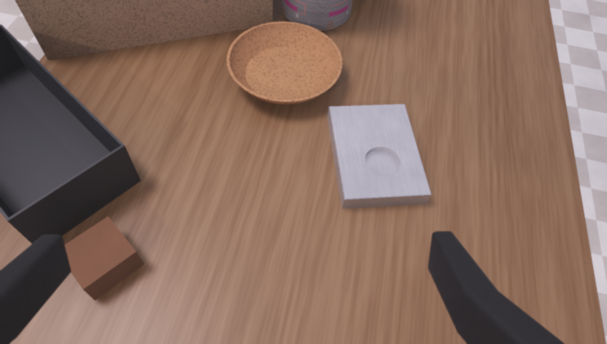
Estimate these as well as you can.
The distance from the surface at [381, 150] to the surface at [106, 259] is 19.7cm.
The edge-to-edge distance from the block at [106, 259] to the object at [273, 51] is 13.4cm.
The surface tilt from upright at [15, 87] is 90°.
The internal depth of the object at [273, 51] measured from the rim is 1.6cm.
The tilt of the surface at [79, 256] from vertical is 90°.
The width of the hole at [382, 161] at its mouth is 2.6cm.
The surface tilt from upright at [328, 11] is 0°.
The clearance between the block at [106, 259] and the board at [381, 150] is 13.4cm.
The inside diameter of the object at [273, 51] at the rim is 8.9cm.
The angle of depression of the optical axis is 56°.
